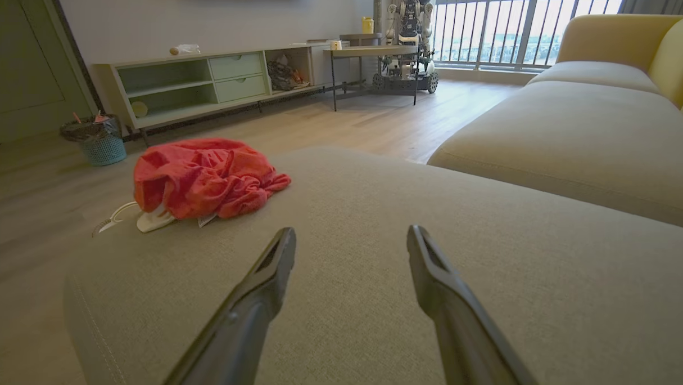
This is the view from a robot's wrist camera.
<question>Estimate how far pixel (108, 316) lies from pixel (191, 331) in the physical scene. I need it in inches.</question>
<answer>4.3 in</answer>
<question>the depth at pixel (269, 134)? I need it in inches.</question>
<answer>78.5 in</answer>
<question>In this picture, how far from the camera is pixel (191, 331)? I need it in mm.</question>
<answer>227 mm</answer>
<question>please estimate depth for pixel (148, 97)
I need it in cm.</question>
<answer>192.4 cm</answer>
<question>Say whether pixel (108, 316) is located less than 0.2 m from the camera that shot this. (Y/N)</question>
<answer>N</answer>
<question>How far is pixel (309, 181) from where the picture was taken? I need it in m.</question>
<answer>0.432 m</answer>
